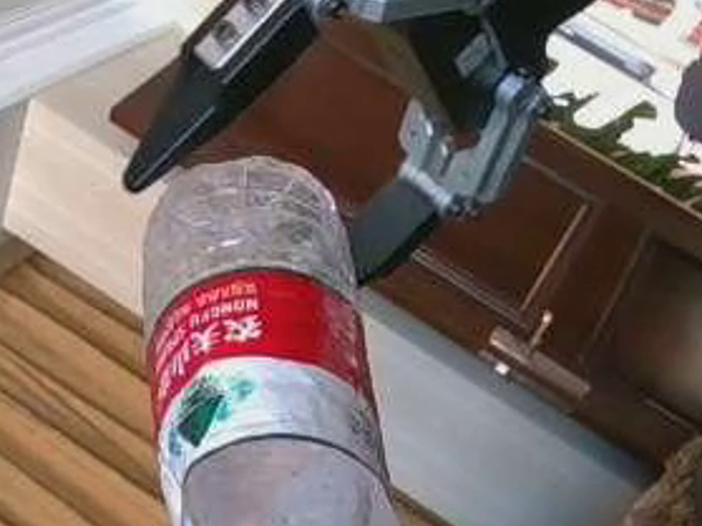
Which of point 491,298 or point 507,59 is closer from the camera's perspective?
point 507,59

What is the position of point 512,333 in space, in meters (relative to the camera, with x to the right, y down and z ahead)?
(0.351, 0.160, 2.248)

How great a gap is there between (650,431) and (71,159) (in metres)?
1.519

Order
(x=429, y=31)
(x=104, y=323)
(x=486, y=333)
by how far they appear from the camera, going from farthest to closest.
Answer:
(x=104, y=323) → (x=486, y=333) → (x=429, y=31)

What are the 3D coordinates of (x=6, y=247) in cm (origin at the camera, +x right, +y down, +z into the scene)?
(-109.5, -5.0, 306.7)

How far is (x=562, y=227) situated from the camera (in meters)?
2.532

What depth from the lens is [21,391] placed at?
9.248 ft

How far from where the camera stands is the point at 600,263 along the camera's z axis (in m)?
2.488

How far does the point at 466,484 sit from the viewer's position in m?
2.432

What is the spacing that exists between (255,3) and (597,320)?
2.196 m

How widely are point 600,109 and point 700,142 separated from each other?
1.034ft

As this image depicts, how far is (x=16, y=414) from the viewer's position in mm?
2746

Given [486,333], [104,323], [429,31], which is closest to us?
[429,31]

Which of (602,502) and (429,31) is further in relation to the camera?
(602,502)

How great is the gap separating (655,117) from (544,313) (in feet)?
2.289

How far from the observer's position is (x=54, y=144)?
2.491 meters

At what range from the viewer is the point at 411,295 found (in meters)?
2.250

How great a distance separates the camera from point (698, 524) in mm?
1245

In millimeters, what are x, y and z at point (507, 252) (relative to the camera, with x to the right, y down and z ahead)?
(361, -19, 2409)

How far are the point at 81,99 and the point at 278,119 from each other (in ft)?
1.694

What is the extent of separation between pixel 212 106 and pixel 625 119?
8.571ft

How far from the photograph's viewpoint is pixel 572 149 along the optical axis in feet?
8.904
